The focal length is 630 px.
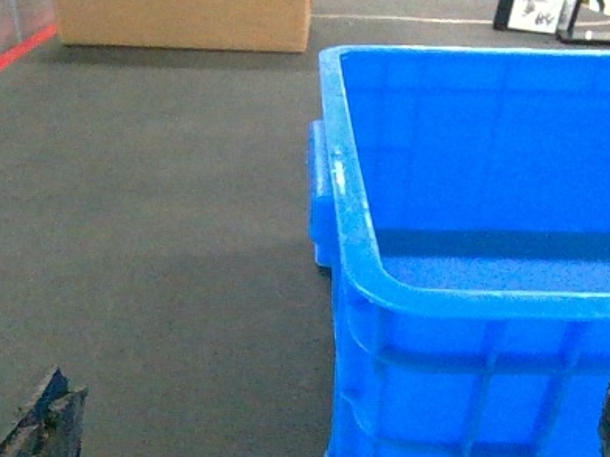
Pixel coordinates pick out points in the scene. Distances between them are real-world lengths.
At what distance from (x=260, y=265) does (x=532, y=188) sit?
0.239 m

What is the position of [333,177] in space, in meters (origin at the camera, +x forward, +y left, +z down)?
(0.293, -0.013, -0.023)

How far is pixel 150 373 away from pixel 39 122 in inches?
20.87

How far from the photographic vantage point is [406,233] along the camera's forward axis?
55.4cm

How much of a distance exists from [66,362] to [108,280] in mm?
100

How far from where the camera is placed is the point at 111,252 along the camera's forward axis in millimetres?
539

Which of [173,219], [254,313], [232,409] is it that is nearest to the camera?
[232,409]

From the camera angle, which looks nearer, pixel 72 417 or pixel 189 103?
pixel 72 417

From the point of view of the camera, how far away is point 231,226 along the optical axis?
585 millimetres

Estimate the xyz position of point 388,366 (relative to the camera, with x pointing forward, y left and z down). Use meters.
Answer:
(0.227, -0.030, 0.050)

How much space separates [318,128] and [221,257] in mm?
174

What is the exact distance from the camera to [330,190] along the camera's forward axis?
325 millimetres

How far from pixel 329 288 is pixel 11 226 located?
30.5 cm

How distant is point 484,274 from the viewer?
50.6 cm

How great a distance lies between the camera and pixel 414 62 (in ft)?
1.593

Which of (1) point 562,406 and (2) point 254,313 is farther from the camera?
(2) point 254,313

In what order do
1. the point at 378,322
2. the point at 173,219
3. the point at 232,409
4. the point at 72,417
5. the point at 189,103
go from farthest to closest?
the point at 189,103, the point at 173,219, the point at 232,409, the point at 378,322, the point at 72,417

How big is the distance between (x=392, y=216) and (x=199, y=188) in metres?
0.215

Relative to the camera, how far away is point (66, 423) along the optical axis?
92 millimetres

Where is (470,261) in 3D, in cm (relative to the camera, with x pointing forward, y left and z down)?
(52.1, -13.5, 2.8)

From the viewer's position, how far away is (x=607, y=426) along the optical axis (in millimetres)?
99

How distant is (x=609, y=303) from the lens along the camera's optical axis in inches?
8.11

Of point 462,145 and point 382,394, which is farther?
point 462,145
